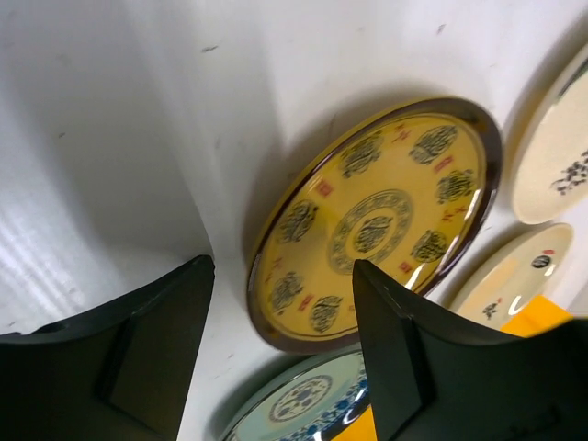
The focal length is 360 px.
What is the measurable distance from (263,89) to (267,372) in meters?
0.18

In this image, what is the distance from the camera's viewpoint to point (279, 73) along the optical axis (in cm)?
12.0

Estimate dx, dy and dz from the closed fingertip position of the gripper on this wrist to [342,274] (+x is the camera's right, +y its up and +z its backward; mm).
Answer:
(33, -11, -50)

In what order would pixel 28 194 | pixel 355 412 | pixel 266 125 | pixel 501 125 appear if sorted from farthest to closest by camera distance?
pixel 355 412
pixel 501 125
pixel 266 125
pixel 28 194

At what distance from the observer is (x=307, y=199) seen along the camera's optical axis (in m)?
0.15

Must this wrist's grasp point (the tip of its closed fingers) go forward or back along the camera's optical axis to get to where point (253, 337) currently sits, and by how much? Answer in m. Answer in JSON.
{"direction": "forward", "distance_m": 0.050}

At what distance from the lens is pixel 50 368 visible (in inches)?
2.11

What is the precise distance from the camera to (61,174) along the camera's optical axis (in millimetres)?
105

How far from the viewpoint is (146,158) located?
0.376 feet

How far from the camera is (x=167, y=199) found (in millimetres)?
126

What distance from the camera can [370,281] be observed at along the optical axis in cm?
11.2

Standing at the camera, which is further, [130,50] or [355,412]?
[355,412]

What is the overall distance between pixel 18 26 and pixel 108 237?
0.07 metres

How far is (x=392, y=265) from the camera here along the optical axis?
221 millimetres

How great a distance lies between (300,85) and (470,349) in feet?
0.34

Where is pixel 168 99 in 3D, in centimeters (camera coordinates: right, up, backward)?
(-3.8, 3.7, -10.8)

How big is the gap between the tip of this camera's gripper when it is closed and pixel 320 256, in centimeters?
3.6

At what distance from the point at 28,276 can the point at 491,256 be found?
0.30 m

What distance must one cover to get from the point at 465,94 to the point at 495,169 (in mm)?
47

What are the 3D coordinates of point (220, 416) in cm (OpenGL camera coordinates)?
(-4.7, -12.5, -23.3)

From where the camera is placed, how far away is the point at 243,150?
13.0cm

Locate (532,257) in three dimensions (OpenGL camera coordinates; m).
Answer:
(0.229, -0.032, -0.343)

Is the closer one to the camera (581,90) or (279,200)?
(279,200)

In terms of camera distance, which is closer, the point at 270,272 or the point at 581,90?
the point at 270,272

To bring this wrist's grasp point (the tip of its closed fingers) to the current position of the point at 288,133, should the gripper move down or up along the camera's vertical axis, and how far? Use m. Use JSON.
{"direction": "up", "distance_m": 0.050}

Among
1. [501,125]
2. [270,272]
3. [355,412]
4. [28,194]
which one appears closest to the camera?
[28,194]

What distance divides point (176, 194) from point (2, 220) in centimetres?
5.0
